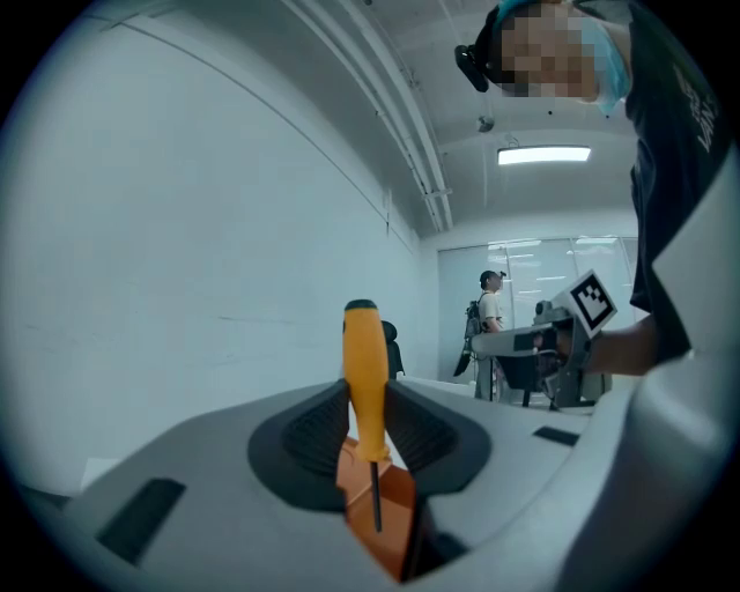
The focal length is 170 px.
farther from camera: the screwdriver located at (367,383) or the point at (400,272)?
the point at (400,272)

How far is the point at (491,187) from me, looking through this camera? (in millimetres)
2407 mm

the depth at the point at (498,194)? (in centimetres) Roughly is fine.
234 cm

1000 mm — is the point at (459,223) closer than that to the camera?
no

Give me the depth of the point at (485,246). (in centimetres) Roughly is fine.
237 cm

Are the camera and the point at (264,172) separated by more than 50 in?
no

